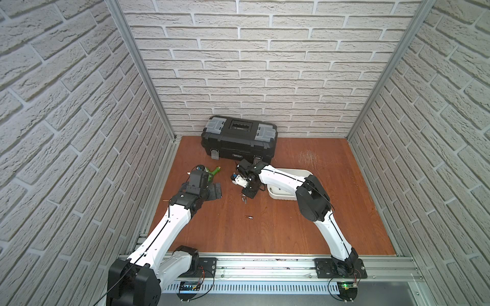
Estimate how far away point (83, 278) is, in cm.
61.1
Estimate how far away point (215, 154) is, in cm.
107.7
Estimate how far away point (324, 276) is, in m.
0.742
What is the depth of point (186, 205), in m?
0.552
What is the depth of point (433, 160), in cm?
68.1
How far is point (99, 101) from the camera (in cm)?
65.6
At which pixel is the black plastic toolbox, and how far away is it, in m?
(230, 138), 0.985 m
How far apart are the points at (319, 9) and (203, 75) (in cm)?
57.8
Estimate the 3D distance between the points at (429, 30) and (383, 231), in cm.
84.2
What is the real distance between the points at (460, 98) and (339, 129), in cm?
64.1
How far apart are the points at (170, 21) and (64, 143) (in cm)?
59.8
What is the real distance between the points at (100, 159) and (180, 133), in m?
0.611
